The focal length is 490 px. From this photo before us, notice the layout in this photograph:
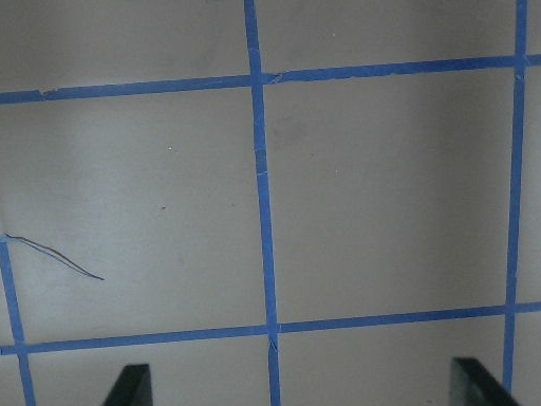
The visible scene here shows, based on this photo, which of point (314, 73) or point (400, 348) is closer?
point (314, 73)

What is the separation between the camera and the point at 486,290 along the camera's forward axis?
0.491m

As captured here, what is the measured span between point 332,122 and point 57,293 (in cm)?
30.6

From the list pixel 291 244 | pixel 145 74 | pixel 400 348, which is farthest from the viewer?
pixel 400 348

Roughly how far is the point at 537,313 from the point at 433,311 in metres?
0.106

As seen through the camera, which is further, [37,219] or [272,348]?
[272,348]

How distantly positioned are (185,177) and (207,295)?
11.8 centimetres

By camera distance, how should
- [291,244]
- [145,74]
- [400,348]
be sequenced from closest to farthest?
1. [145,74]
2. [291,244]
3. [400,348]

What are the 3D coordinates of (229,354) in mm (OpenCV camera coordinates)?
(-41, 151, 492)

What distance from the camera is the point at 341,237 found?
0.471m

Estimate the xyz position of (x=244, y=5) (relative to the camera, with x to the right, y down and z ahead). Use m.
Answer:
(-0.022, -0.169, 0.419)

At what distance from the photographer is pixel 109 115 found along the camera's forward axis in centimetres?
43.4

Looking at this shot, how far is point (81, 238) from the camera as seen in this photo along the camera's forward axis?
1.501 ft

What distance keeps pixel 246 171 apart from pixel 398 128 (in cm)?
14.5

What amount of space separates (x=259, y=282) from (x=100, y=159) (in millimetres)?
188

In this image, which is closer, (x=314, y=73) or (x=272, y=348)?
(x=314, y=73)

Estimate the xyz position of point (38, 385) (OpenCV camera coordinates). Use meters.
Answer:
(-0.232, 0.182, 0.489)

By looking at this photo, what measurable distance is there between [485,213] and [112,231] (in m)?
0.353

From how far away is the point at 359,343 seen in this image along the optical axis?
19.54 inches

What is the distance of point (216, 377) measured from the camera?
497 mm

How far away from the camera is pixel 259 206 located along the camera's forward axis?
46.0 centimetres

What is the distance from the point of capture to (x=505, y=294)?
19.40 inches

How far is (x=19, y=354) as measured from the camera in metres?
0.480
